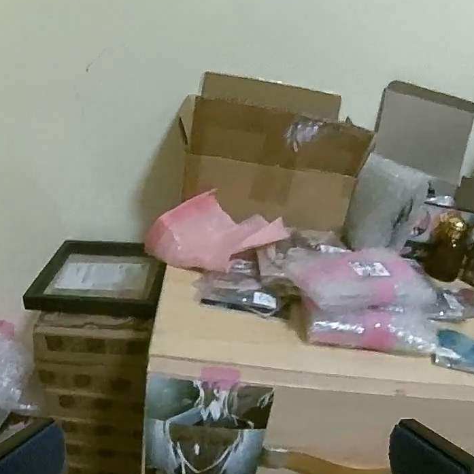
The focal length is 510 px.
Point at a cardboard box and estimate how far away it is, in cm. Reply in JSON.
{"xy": [273, 148], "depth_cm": 53.7}
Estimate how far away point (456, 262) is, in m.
0.600
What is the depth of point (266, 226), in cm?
55.1
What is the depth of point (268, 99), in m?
0.655
